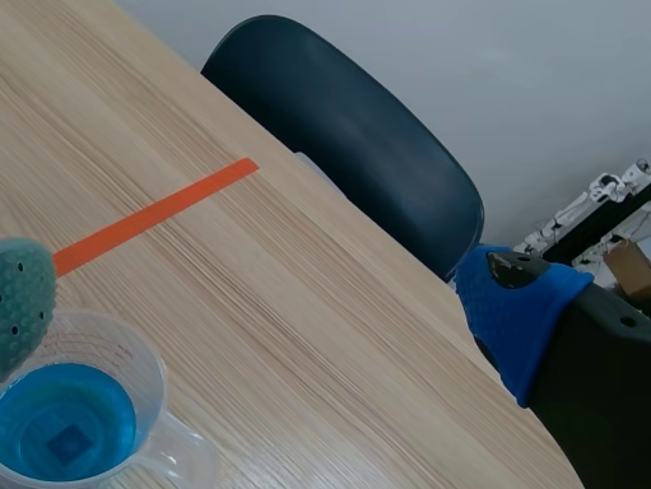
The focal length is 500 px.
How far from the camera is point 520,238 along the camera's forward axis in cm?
181.0

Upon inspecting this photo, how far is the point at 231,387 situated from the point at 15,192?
0.24 m

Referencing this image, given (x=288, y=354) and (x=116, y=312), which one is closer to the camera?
(x=116, y=312)

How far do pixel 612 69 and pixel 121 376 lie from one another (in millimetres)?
1449

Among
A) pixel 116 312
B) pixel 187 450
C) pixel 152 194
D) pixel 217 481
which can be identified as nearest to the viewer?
pixel 187 450

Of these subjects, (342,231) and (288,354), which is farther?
(342,231)

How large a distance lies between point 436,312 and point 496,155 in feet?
3.60

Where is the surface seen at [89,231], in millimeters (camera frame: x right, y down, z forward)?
(-195, -11, 403)

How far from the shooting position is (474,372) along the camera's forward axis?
20.01 inches

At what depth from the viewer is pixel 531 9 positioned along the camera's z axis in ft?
3.89

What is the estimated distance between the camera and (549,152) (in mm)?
1517

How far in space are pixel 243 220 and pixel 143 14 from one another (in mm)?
837

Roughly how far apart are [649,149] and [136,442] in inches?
67.38

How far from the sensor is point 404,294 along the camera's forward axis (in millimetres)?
532

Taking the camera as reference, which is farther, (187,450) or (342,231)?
(342,231)

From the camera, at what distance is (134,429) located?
29.8 centimetres

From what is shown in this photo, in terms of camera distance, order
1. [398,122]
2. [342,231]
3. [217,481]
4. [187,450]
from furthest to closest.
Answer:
[398,122] → [342,231] → [217,481] → [187,450]

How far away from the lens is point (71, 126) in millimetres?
463

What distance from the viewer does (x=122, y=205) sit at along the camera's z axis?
1.424 ft

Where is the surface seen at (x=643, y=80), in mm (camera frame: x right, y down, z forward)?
(849, -437, 1356)

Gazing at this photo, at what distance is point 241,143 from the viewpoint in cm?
56.5

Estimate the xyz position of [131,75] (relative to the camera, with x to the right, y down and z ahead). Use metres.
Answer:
(-0.218, -0.190, 0.552)

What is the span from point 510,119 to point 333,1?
60.7 centimetres
